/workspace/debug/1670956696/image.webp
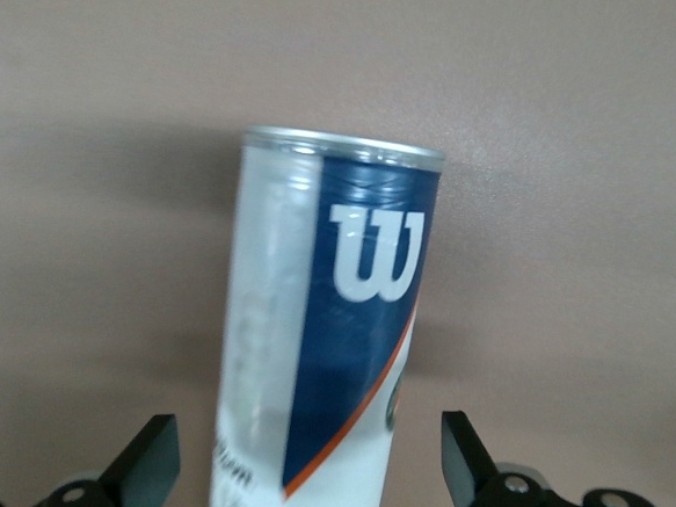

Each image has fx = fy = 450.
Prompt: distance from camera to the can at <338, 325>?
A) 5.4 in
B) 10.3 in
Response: A)

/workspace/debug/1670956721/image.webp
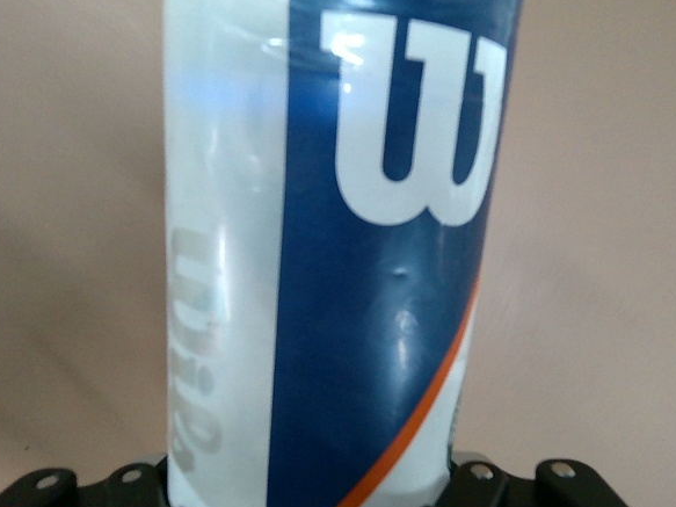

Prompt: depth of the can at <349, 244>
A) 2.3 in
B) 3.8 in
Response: B)

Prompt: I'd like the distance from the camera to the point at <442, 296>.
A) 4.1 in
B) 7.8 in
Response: A)

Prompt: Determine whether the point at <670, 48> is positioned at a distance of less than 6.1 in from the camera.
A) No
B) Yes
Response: A)

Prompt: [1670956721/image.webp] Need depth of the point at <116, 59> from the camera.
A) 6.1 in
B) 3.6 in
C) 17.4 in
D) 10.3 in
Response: D)

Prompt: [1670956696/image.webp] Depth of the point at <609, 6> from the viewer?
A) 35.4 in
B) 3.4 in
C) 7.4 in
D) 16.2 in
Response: C)

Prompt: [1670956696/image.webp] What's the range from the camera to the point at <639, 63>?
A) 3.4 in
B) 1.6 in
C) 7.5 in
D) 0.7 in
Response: C)

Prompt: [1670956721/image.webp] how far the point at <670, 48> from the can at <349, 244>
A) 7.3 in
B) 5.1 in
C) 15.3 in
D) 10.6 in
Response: D)

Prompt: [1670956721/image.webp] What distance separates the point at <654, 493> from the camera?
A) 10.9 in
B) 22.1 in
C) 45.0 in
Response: A)

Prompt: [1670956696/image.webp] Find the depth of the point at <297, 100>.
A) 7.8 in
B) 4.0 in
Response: A)

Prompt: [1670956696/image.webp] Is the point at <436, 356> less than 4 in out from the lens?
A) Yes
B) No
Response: B)

